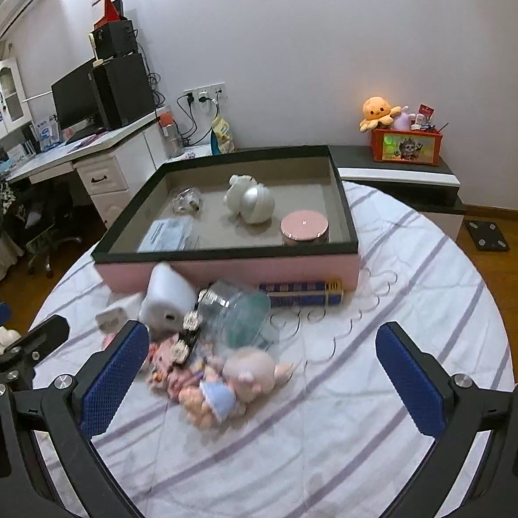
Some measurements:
Q: Is a small cleared corner of the counter enough for the round pink tin at 303,226 if it's enough for the box at 416,147?
[A] yes
[B] no
A: A
Q: Is it a mistake to think the box at 416,147 is smaller in real life than the round pink tin at 303,226?
[A] no
[B] yes
A: B
Q: Would a gripper entering from the right border of the photo reach the box at 416,147 sooner than one entering from the left border?
[A] yes
[B] no
A: A
